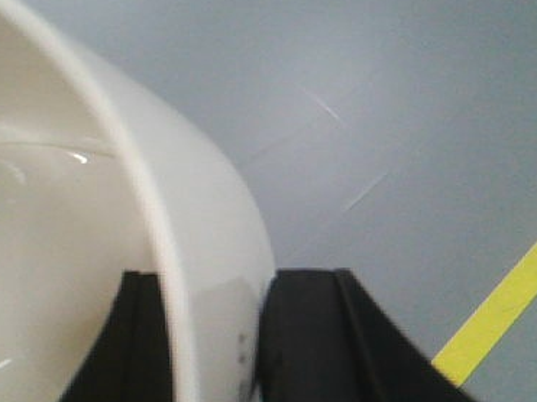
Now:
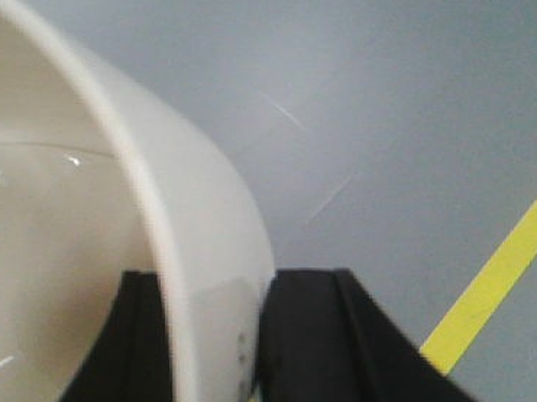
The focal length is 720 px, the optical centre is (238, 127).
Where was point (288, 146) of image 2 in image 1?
[324, 142]
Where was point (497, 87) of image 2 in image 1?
[536, 91]
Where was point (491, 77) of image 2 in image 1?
[530, 81]
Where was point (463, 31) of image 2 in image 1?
[504, 34]
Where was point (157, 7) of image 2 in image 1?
[199, 3]
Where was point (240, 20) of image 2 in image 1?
[281, 18]
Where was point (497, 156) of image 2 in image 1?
[533, 159]
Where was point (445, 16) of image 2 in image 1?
[485, 19]
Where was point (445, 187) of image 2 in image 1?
[480, 187]
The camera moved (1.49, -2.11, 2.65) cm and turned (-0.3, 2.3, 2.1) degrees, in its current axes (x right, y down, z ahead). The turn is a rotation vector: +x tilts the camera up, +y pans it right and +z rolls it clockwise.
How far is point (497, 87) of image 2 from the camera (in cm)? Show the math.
In image 1: (536, 91)
Lens distortion: small
Without the rotation = (536, 91) rotated by (0.3, -2.3, -2.1) degrees = (501, 78)
Parallax in y = 78 - 87 = -9 px, too small to triangulate
Depth by eye: about 140.9 cm
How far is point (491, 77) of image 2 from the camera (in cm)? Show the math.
In image 1: (530, 81)
Lens distortion: small
Without the rotation = (530, 81) rotated by (0.3, -2.3, -2.1) degrees = (495, 68)
Parallax in y = 68 - 77 = -9 px, too small to triangulate
Depth by eye: about 143.0 cm
